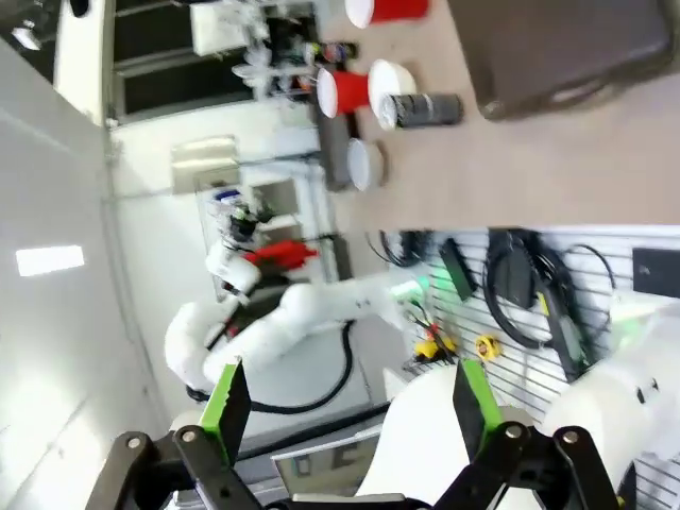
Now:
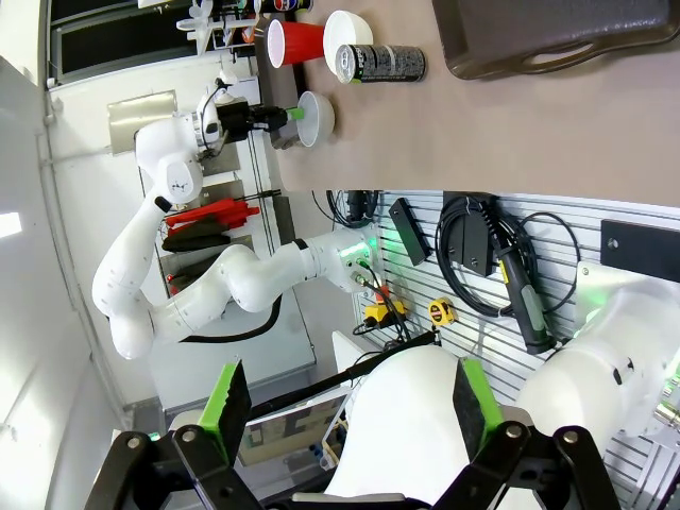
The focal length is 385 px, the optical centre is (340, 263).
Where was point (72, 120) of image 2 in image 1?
[134, 160]
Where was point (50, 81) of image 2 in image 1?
[109, 121]
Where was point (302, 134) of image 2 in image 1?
[354, 178]
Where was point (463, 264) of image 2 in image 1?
[508, 298]
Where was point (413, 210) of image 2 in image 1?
[461, 248]
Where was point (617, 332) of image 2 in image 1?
[645, 354]
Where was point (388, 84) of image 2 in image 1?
[428, 129]
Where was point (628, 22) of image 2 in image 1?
[631, 52]
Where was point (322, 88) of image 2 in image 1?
[371, 135]
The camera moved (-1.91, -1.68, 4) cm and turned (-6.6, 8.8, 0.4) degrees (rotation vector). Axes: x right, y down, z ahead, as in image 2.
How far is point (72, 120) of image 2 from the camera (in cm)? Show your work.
Match in image 1: (134, 160)
Lens distortion: too large to triangulate
Depth ≈ 346.3 cm
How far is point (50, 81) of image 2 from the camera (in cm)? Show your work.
Match in image 1: (109, 121)
Lens distortion: too large to triangulate
Depth ≈ 324.7 cm
